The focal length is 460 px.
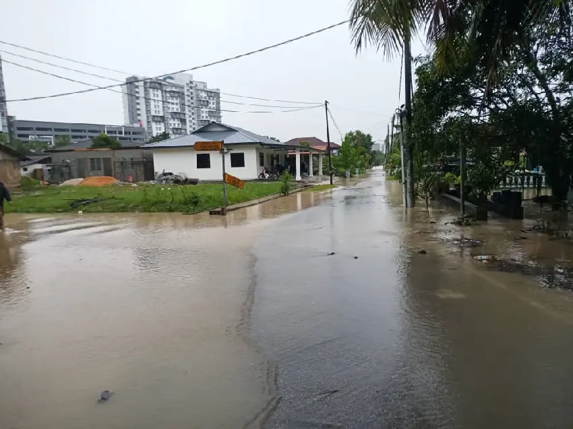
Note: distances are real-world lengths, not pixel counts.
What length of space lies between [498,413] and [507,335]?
60.0 inches

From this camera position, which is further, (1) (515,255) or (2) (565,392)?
(1) (515,255)

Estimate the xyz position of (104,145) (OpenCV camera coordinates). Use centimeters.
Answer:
(-1910, -730, 4844)

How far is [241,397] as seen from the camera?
350cm

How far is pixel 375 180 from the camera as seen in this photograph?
1527 inches

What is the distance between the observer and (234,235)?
11156 millimetres

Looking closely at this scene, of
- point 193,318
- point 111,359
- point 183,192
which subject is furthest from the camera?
point 183,192

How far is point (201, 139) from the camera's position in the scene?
35969 millimetres

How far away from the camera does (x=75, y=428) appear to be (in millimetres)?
3135

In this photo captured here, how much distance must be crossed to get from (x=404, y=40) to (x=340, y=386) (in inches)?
222

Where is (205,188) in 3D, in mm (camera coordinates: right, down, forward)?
(-4384, -1419, 24859)

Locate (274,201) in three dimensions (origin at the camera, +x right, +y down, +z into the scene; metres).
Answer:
(-0.53, -0.60, 20.61)

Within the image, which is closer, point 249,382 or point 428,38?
point 249,382

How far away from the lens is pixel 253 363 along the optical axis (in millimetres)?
4074

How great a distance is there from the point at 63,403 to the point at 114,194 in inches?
729

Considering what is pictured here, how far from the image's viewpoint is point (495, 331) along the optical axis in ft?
15.1

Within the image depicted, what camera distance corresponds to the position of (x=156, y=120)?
5012 cm

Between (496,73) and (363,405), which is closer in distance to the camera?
(363,405)

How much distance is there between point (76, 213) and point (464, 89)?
13.5 meters

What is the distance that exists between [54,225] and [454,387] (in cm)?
1310

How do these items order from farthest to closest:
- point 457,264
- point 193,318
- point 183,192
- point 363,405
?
point 183,192 > point 457,264 > point 193,318 > point 363,405

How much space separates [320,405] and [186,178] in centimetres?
3052

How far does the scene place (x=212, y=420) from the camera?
3.20 m
